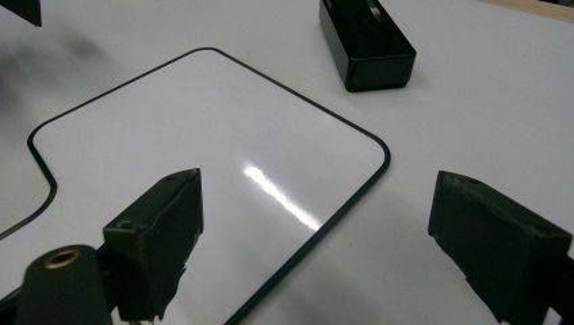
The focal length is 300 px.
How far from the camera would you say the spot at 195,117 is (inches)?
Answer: ~8.3in
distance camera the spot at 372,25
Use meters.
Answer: ~0.232m
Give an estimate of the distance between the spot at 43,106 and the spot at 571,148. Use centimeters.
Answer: ~37.6cm
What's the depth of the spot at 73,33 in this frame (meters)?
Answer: ~0.321m
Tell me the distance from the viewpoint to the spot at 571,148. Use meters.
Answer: ~0.178m
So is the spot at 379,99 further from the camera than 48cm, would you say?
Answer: no
